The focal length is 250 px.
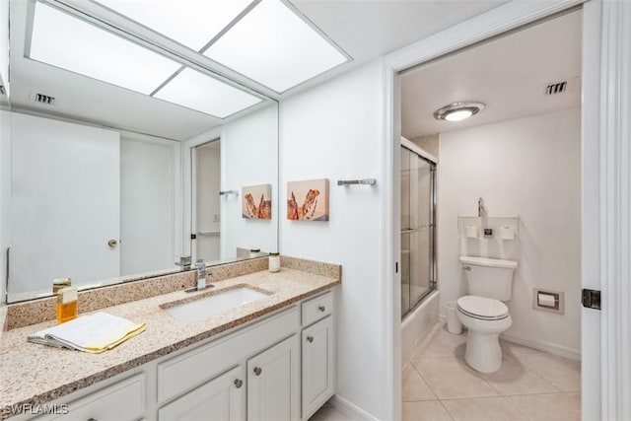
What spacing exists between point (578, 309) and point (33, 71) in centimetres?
406

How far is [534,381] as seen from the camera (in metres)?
1.97

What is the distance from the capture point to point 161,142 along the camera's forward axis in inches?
58.2

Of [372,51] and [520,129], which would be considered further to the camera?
[520,129]

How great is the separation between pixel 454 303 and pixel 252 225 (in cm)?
245

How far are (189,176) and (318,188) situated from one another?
87 centimetres

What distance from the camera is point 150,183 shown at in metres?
1.44

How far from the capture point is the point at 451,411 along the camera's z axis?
168 centimetres

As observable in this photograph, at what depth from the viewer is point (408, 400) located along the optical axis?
5.84 feet

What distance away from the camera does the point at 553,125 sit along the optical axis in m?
2.36

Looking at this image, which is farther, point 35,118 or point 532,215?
point 532,215

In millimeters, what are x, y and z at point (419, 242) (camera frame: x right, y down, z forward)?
(1155, 350, 2734)

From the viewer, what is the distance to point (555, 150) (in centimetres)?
235

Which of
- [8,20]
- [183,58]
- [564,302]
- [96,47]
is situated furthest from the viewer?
[564,302]

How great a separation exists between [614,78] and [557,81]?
3.98 ft

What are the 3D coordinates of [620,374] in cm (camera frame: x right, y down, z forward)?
(110, 59, 88)

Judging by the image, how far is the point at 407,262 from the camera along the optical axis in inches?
97.3

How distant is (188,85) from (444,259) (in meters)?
3.08

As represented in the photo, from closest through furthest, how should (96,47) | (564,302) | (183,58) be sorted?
(96,47)
(183,58)
(564,302)

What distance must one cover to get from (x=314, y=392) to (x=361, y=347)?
38 cm

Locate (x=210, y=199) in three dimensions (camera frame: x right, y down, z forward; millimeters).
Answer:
(-759, -78, 1781)

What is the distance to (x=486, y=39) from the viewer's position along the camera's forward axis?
3.97ft
